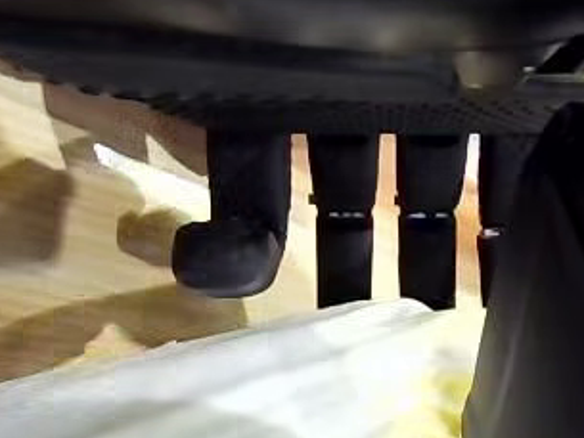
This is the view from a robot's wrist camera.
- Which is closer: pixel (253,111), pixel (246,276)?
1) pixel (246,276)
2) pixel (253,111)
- 2
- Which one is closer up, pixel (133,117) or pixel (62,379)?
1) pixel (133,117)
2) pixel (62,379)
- 2
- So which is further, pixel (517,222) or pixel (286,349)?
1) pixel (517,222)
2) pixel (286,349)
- 2
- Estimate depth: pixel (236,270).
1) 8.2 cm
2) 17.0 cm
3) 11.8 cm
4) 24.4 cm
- 3
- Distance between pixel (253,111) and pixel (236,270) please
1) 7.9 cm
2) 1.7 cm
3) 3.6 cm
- 3
